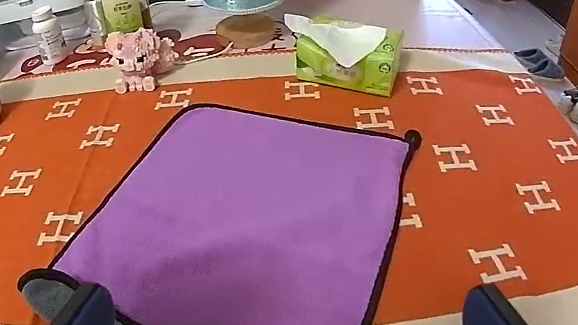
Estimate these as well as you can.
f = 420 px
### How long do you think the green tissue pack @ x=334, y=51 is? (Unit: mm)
135 mm

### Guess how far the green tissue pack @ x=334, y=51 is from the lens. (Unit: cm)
51.1 cm

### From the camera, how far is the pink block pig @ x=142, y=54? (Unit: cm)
55.0 cm

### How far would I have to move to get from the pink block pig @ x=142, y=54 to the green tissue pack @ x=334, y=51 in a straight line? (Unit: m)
0.263 m

